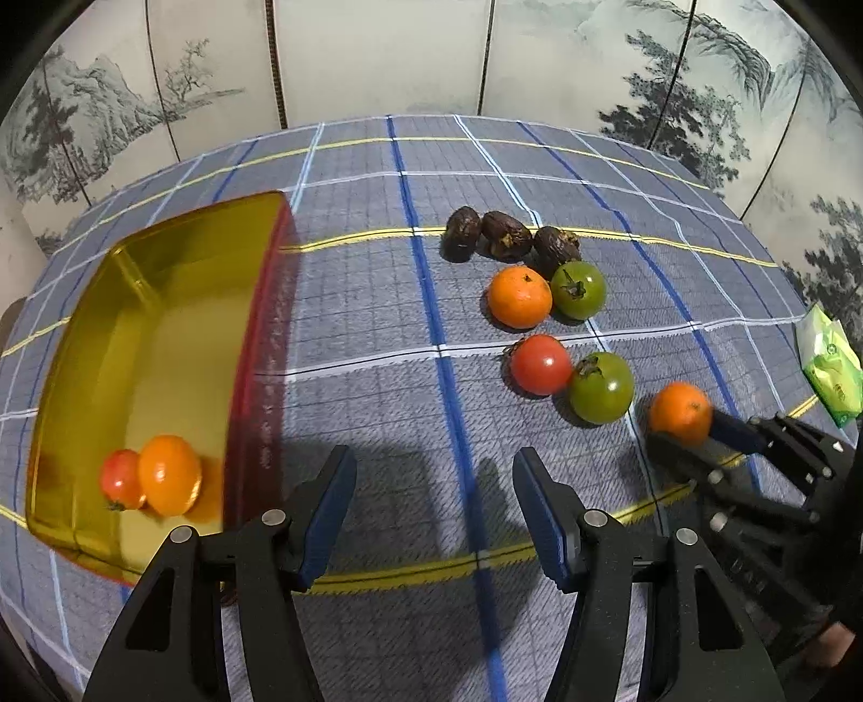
What's the z-distance of the green tomato at (602, 387) from the camera? If something is missing from the image, reply null.
Approx. 5.6 in.
Where in the image do you see a gold tin, and how far from the camera (in inches)? If something is missing from the image, reply null.
(162, 260), 7.8 in
Point to an orange. If something is missing from the image, reply null.
(169, 476)
Point to a red tomato, then give the depth in inches. If something is missing from the image, reply null.
(541, 363), 6.1 in
